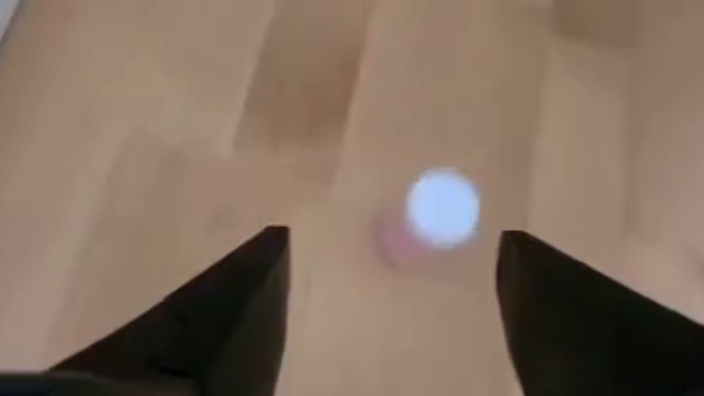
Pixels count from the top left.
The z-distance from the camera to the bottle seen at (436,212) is 0.218 meters.
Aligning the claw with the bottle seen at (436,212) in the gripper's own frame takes 0.023 meters to the right and 0.039 meters down.
